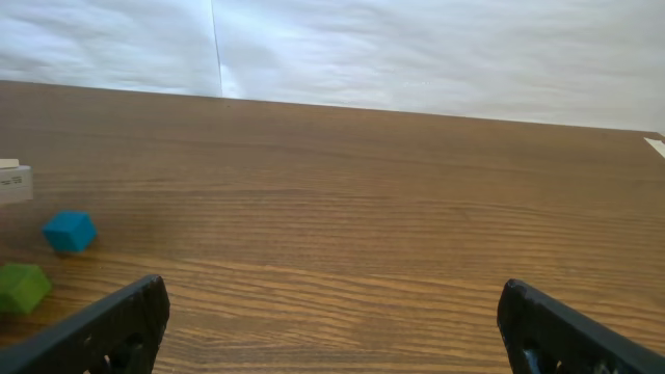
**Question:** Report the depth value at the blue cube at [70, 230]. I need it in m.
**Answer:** I'd say 0.306 meters.

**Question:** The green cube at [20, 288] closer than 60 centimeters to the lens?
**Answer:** yes

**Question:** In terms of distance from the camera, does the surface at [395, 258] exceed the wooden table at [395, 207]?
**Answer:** no

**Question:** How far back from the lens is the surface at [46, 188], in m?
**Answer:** 0.387 meters.

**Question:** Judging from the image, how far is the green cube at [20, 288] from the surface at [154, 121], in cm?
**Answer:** I get 33.7 centimeters.

